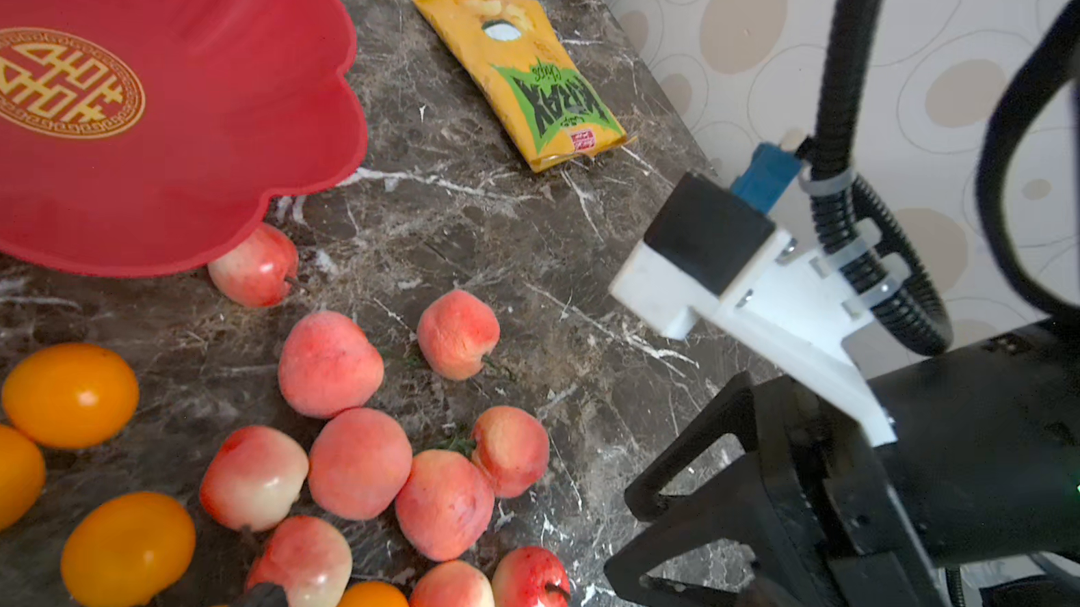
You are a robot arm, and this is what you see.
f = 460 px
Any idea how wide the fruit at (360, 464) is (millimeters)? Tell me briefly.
Just about 38mm.
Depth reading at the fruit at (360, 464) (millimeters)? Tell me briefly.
It's roughly 176mm from the lens.
